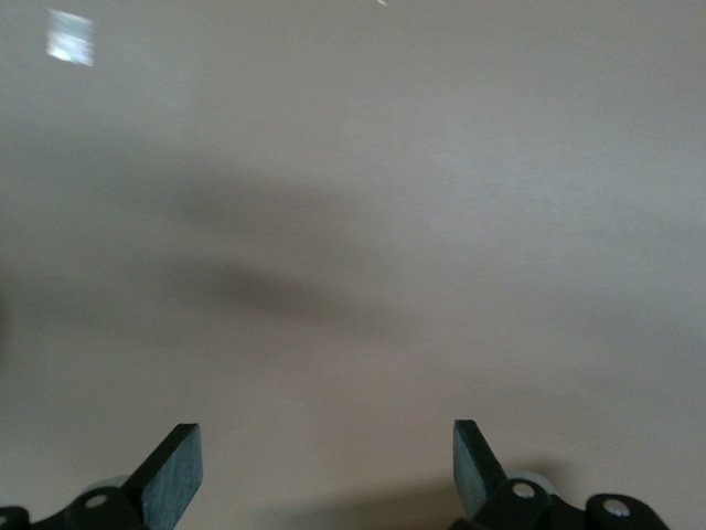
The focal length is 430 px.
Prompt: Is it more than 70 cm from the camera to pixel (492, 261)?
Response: Nope.

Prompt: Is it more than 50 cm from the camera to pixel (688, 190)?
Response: Nope.

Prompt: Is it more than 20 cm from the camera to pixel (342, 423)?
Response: Yep.

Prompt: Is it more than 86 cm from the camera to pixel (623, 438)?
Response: Nope.

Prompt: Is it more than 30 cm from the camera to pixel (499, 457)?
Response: Yep.

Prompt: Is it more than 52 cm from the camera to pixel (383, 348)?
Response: Nope.

